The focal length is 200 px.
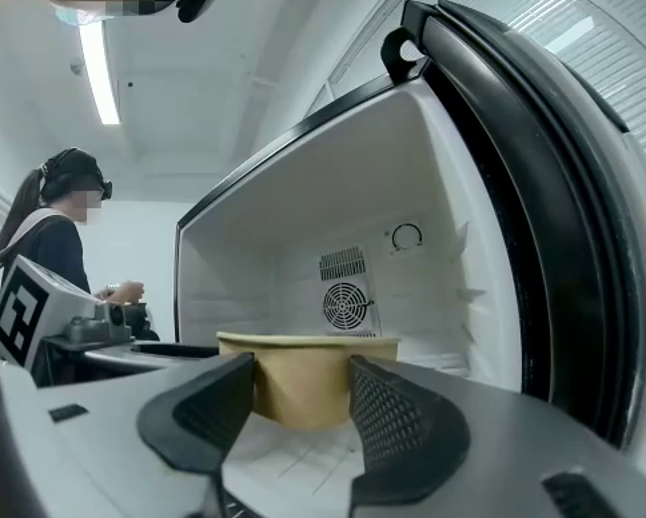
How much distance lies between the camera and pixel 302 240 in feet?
1.314

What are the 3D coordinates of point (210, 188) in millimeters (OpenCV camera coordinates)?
(-1593, -1013, 2539)

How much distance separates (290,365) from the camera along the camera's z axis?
93mm

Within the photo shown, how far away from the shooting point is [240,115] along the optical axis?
206.1cm

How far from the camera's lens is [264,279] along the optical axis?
419 millimetres

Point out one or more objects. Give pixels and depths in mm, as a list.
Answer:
- container (302, 386): 92 mm

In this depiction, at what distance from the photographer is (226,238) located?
0.327 meters

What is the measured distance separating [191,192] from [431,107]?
306.9 centimetres

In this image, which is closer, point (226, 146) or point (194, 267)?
point (194, 267)

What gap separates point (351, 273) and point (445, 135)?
0.869 feet

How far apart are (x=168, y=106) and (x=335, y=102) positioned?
2.918m

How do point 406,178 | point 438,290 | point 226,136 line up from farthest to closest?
point 226,136
point 438,290
point 406,178

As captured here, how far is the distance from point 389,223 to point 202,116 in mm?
2913

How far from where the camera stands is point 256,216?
280 millimetres

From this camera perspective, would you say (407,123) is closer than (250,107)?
Yes

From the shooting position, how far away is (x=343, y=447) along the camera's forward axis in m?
0.272

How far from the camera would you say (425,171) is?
20.4 centimetres

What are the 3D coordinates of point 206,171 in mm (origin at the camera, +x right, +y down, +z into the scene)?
(-1704, -1310, 2566)
